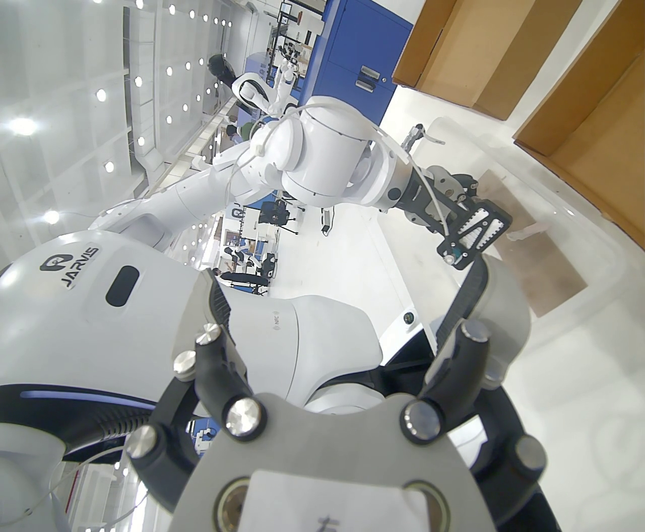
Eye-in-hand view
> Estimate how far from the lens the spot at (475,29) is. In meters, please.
0.421 m
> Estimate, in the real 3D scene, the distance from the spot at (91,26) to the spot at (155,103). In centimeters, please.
169.6 cm
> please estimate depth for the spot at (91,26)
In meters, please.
2.714 m
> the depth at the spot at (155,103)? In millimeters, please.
4394 mm
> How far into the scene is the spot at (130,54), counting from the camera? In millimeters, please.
3599 mm
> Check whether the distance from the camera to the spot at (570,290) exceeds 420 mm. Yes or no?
no
